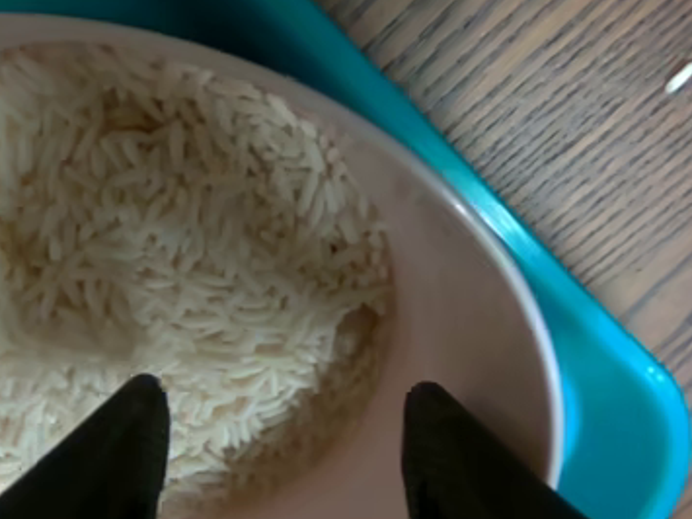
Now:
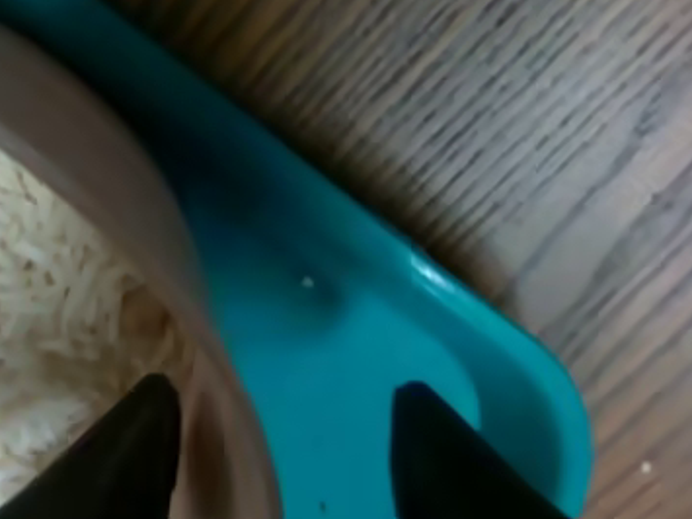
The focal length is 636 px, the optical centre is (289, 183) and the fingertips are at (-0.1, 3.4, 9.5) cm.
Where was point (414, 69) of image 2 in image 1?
[581, 143]
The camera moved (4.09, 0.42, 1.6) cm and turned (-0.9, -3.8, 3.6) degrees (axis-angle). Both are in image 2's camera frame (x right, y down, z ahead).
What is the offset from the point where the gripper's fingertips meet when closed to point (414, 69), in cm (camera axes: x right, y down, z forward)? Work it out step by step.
Match in image 1: (581, 143)
Lens distortion: small
Corrected for the turn = (581, 143) rotated by (0.9, 3.8, -3.6) degrees = (631, 111)
Parallax in x = 631 - 414 = 217 px
Pixels from centre = 631 - 289 = 342 px
Depth = (focal length * move right - pixels from centre * move ahead) / parallax = (636 * 4.09 - 342 * 1.6) / 217 = (2601.24 - 547.2) / 217 = 2054.04 / 217 = 9.5 cm
Right of the camera = (x - centre x) * depth / focal length = (414 - 289) * 9.5 / 636 = 1.9 cm
Down from the camera = (y - centre y) * depth / focal length = (69 - 183) * 9.5 / 636 = -1.7 cm
From the fingertips = (right, down, depth) - fingertips = (1.9, -1.7, 9.5) - (-0.1, 3.4, 9.5) = (2.0, -5.1, 0.0) cm
Between the fingers? no
